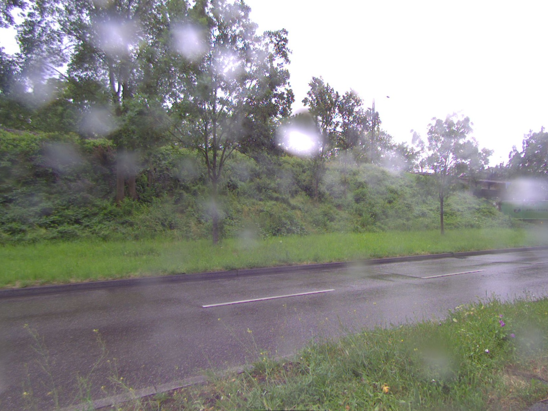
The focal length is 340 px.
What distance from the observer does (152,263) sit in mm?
9614

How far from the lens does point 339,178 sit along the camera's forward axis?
91.5 feet

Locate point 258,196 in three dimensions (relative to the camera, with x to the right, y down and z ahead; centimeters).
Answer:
(-95, -53, 2164)

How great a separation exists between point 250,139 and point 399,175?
25.1 meters

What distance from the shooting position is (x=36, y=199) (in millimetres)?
15856

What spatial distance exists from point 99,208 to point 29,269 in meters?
8.43

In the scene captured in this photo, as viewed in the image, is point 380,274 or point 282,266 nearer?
point 282,266

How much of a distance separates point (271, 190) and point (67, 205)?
437 inches

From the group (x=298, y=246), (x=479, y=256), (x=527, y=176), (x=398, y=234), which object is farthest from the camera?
(x=527, y=176)

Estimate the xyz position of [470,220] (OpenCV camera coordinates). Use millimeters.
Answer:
(15504, 1108, 26011)

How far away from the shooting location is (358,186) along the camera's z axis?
25.9m

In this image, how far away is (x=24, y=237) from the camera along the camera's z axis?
12.8 meters

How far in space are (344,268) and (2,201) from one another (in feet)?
49.6

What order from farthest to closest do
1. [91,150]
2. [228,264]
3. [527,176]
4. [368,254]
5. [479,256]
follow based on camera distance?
[527,176] → [91,150] → [479,256] → [368,254] → [228,264]

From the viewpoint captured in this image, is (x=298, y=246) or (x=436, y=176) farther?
(x=436, y=176)

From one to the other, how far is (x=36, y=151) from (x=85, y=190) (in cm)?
453

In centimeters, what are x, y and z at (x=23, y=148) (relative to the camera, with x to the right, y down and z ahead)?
(-1306, -285, 1824)

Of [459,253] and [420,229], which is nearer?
[459,253]

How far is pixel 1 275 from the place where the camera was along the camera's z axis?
303 inches

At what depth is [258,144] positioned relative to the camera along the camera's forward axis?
12294 mm

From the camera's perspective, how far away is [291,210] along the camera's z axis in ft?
69.0

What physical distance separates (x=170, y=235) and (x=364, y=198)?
15.6 meters

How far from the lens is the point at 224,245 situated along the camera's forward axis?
13.6 metres
